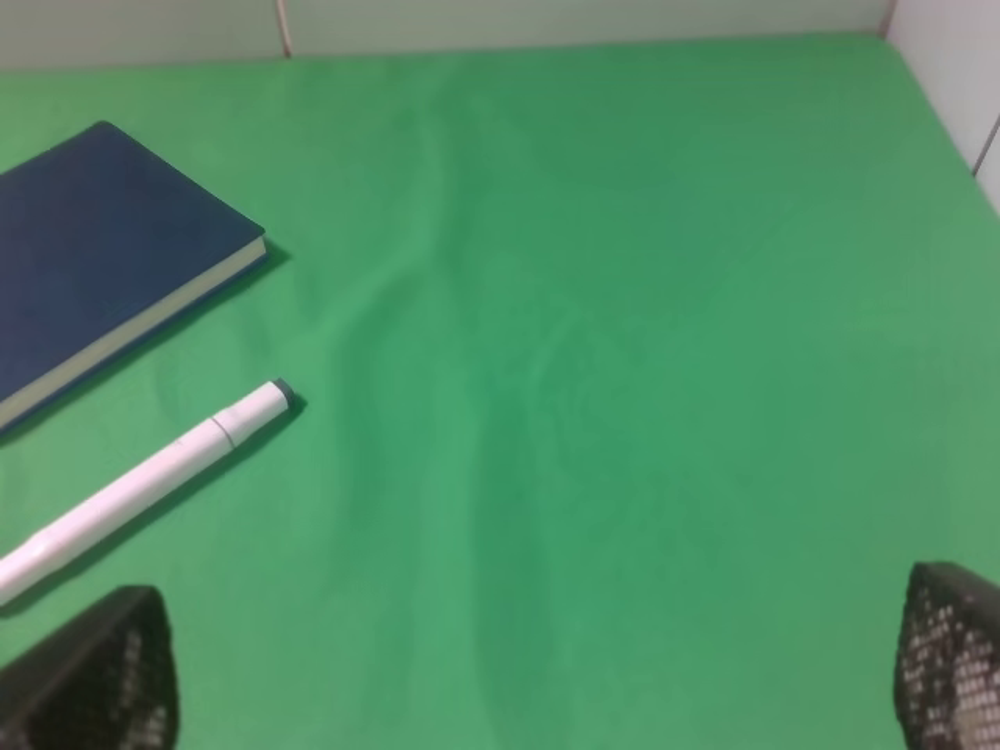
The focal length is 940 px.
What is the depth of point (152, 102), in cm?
63.4
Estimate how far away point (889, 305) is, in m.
0.476
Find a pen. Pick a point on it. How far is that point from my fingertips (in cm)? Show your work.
Where the fingertips would meet: pixel (533, 622), depth ≈ 12.0 cm
Pen: pixel (141, 478), depth ≈ 40.8 cm
Ahead = object depth - fingertip depth = 40.8 - 12.0 = 28.8 cm
Right of the fingertips ≈ -15.7 cm
Down from the fingertips ≈ 1.1 cm
Total distance = sqrt(ahead^2 + right^2 + down^2) = sqrt(28.8^2 + (-15.7)^2 + 1.1^2) = 32.8 cm
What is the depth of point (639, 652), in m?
0.361
